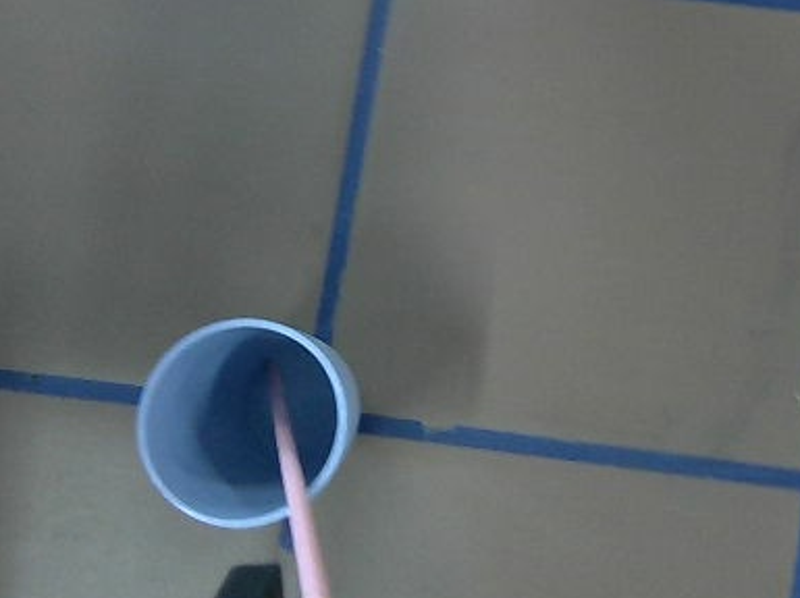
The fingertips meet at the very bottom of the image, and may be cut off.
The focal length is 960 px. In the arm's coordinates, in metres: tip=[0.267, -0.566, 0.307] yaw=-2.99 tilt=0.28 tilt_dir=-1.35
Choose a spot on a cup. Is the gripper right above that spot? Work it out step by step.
Cup: at (202, 416)
Going straight down, the gripper lands at: (542, 469)
Gap right in the picture ~ -0.149 m
Gap up in the picture ~ 0.028 m
Picture right, in the arm's axes = (cos(yaw), sin(yaw)) = (cos(-2.99), sin(-2.99)) = (-0.989, -0.151)
Picture up, in the arm's axes = (-sin(yaw), cos(yaw)) = (0.151, -0.989)
Move = gap right * picture right + gap up * picture up = -0.149 * (-0.989, -0.151) + 0.028 * (0.151, -0.989) = (0.152, -0.005) m
Target = tip + move = (0.267, -0.566) + (0.152, -0.005) = (0.419, -0.571) m
Length of the move = sqrt(0.152**2 + (-0.005)**2) = 0.152 m
Lined up (within 0.02 m)? 0.152 >= 0.02, so no
